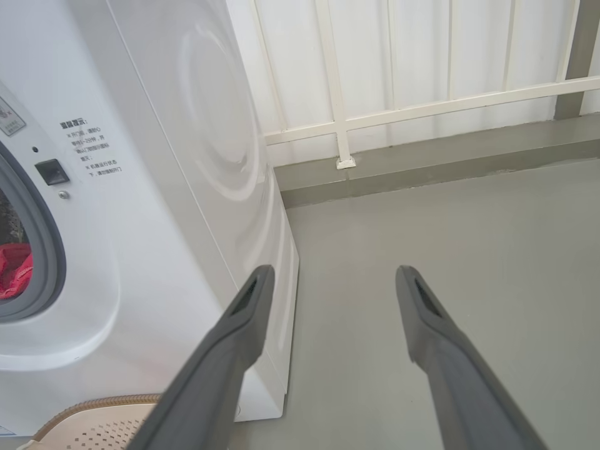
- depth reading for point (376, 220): 98.8 cm.
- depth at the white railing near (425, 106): 112.9 cm.
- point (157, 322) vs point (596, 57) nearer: Point (157, 322).
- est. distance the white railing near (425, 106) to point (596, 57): 63.0 cm.
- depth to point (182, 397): 6.0 cm.
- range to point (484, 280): 66.4 cm.
